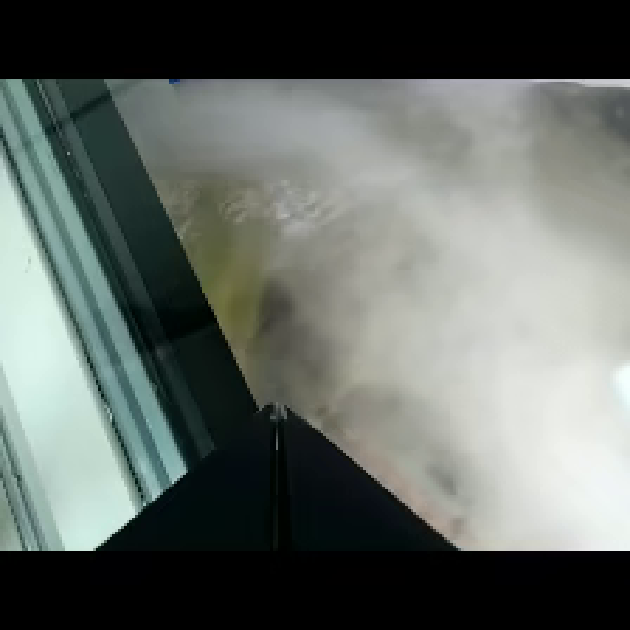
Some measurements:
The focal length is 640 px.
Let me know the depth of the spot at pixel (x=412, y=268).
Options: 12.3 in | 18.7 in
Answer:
18.7 in
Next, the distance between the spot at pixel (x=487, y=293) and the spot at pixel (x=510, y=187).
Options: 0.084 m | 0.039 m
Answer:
0.084 m
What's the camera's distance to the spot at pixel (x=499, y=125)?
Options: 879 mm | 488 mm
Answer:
488 mm
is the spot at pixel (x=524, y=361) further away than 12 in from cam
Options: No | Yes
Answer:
Yes
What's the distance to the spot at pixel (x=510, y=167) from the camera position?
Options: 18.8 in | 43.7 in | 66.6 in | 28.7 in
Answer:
18.8 in
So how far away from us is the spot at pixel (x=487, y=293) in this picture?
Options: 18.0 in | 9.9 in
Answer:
18.0 in
